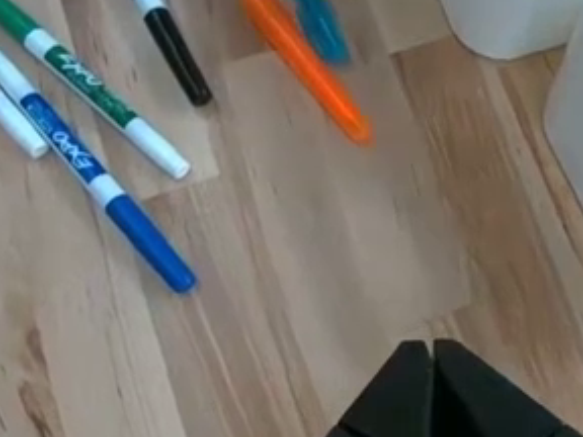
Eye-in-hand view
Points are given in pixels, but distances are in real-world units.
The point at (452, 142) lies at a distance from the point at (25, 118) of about 18.2 cm.
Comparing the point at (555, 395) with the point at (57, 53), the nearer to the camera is the point at (555, 395).
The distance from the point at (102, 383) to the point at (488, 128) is 19.4 cm.
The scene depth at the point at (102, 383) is 26.7 cm.
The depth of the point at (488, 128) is 28.5 cm.
